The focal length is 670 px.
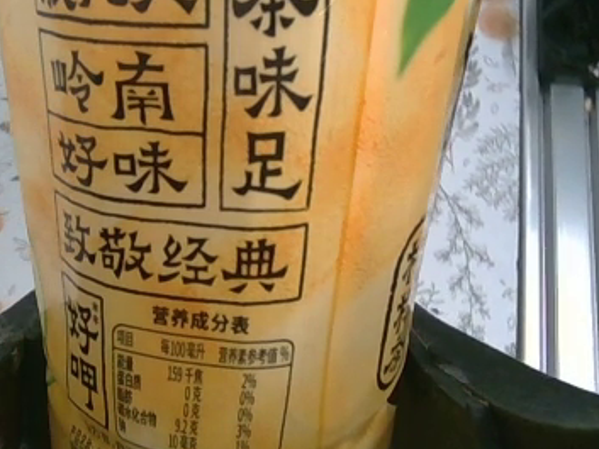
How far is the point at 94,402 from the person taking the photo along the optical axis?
0.080 meters

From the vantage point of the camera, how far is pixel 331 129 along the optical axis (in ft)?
0.209

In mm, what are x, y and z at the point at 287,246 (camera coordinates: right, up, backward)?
(-1, -2, -68)

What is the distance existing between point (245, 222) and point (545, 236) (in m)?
0.396

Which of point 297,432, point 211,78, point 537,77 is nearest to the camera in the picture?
point 211,78

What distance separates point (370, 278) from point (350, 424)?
0.072ft

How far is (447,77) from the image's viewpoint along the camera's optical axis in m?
0.071

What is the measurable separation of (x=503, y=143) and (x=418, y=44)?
41.0 cm

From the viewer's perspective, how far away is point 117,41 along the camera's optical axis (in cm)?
5.8

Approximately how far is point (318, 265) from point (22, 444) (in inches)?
1.95

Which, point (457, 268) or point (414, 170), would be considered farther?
point (457, 268)

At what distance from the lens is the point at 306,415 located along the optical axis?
0.080m

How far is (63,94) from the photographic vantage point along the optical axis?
0.063 metres

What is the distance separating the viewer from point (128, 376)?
7.5cm

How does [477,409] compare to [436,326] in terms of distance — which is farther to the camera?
[436,326]

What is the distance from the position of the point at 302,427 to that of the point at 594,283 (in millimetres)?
380

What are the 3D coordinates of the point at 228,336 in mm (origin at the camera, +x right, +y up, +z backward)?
(-8, -12, -71)

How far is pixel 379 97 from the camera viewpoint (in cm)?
6.5

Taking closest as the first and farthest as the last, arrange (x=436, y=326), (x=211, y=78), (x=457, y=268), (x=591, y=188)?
(x=211, y=78)
(x=436, y=326)
(x=457, y=268)
(x=591, y=188)

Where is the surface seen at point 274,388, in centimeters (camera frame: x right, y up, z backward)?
(-0.3, -1.9, -7.6)

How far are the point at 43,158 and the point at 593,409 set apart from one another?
0.065 m

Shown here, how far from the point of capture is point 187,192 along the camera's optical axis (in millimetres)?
64
